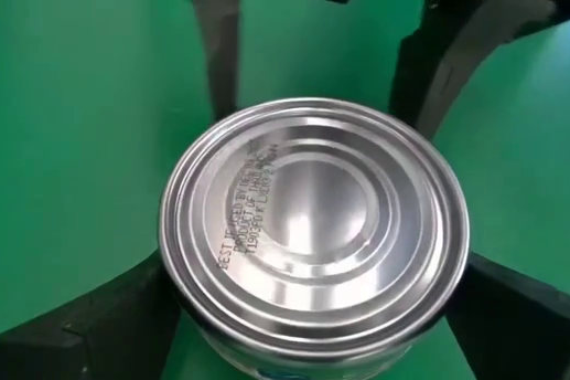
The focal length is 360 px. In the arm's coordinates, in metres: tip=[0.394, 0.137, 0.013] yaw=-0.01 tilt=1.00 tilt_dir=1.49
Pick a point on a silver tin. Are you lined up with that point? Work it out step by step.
Silver tin: at (314, 214)
Going straight down, the gripper lands at: (310, 260)
Offset right in the image ≈ -0.002 m
Offset up in the image ≈ 0.003 m
Image right, in the arm's axes = (cos(yaw), sin(yaw)) = (cos(-0.01), sin(-0.01)) = (1.000, -0.010)
Image up, in the arm's axes = (-sin(yaw), cos(yaw)) = (0.010, 1.000)
Move = offset right * image right + offset up * image up = -0.002 * (1.000, -0.010) + 0.003 * (0.010, 1.000) = (-0.002, 0.003) m
Goal = tip + move = (0.394, 0.137) + (-0.002, 0.003) = (0.392, 0.140) m
Distance to move = sqrt((-0.002)^2 + 0.003^2) = 0.004 m
Lined up (within 0.02 m)? 0.004 < 0.02, so yes
